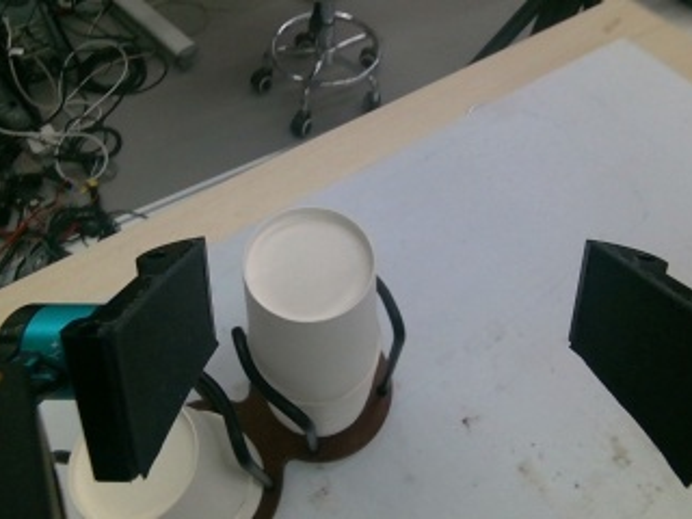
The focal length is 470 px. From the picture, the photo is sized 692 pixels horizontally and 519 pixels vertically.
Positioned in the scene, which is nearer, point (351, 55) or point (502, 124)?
point (502, 124)

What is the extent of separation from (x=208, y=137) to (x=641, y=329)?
4.480 ft

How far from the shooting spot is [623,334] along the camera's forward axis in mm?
87

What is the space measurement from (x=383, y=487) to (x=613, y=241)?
309mm

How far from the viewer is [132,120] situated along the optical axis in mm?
1346

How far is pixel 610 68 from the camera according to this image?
56.5 centimetres

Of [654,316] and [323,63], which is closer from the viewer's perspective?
[654,316]

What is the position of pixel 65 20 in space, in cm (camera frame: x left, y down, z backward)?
(92.2, -78.7, -154.2)

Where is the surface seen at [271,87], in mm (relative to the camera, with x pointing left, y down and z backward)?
(227, -525, -1433)

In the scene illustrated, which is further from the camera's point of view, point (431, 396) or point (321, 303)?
point (431, 396)

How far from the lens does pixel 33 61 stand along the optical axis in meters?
1.29

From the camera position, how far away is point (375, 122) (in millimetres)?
531

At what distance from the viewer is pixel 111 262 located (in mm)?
431

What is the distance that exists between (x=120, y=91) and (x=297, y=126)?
0.55m

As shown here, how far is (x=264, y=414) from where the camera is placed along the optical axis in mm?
340

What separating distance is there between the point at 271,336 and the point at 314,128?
3.985 feet

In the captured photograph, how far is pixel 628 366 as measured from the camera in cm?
8.6

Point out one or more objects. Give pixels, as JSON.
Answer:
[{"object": "brown wire holder", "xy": [355, 435]}]
